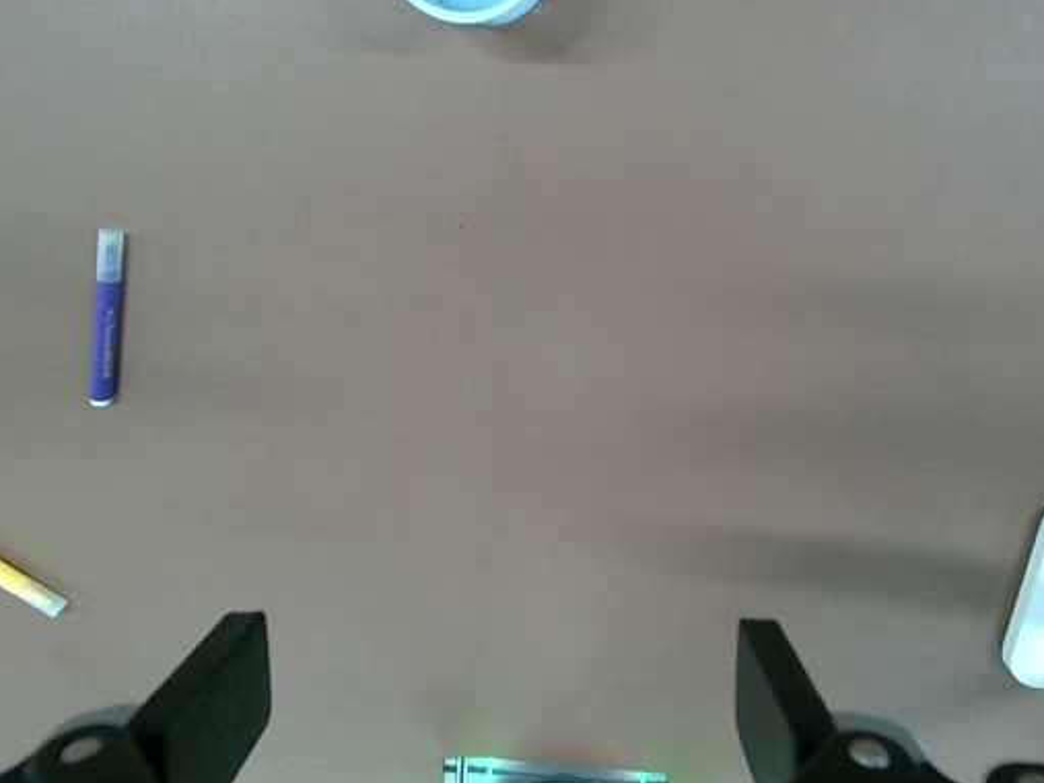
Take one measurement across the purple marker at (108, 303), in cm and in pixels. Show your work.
Physical span ~ 12.9 cm
Opposite edges: (103, 405), (112, 230)
Apparent span = sqrt((112 - 103)**2 + (405 - 230)**2) = 175 px
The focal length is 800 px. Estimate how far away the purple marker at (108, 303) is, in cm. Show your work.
Depth = focal length * physical span / apparent span = 800 * 12.9 / 175 = 59.0 cm
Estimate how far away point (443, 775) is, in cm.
68.0
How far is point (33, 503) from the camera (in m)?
0.612
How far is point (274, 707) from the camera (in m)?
0.664
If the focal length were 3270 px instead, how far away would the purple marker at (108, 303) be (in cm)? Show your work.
Depth = focal length * physical span / apparent span = 3270 * 12.9 / 175 = 241.0 cm
